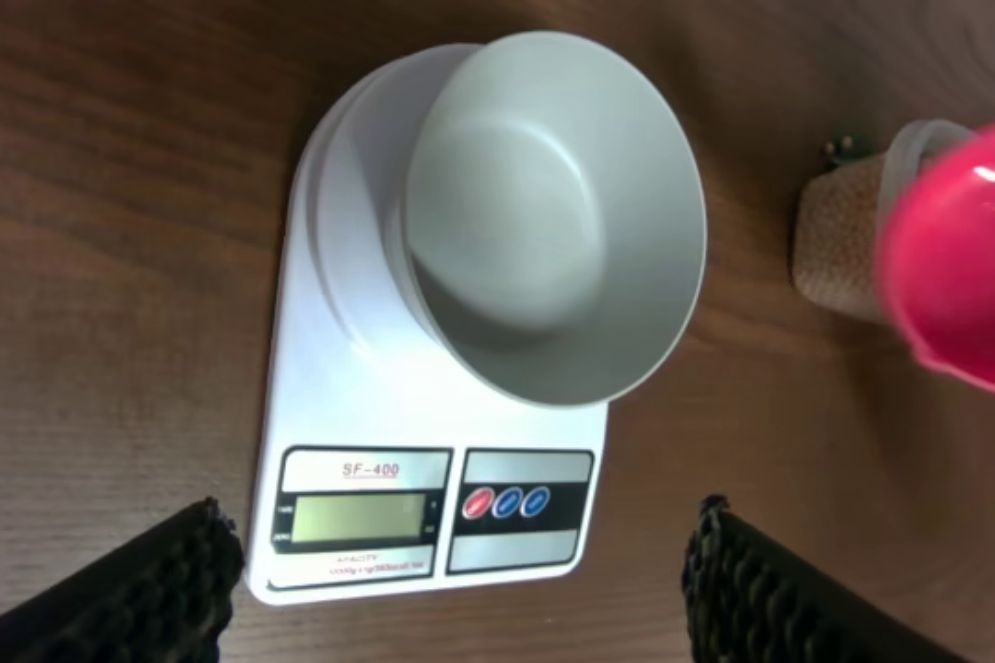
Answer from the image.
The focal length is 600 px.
**How far apart are the jaw tips and the TARE button at (509,498)? Give it in cm.**
17.0 cm.

**my fingertips and the display: how far apart? Give it in cm.**
14.2 cm.

**What is the depth gap between the gripper fingertips and the white scale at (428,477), along the approach direction only? Give it in cm.**
11.9 cm.

**Which way should I jog the tool to line it up with the white scale, left or right?**
Left.

